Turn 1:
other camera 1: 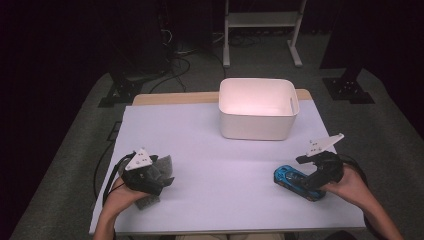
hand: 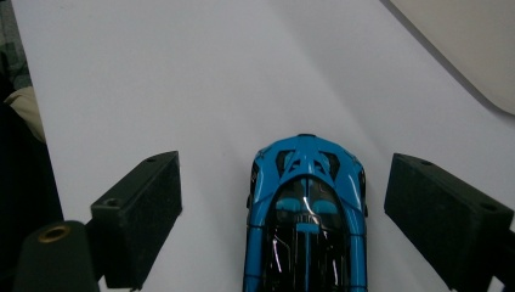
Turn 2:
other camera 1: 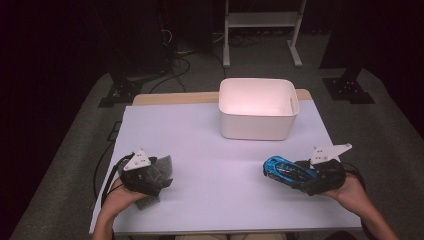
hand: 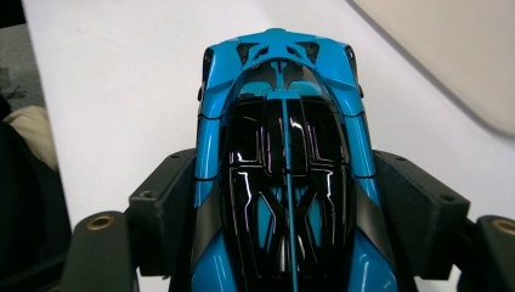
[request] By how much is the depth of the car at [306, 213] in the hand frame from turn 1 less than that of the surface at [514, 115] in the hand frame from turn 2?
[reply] 5.5 centimetres
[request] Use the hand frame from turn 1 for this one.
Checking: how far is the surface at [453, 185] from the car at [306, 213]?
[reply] About 8.1 centimetres
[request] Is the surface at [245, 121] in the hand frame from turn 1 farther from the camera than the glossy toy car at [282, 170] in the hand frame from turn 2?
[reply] Yes
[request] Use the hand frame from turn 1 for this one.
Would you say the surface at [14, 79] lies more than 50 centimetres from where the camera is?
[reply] Yes
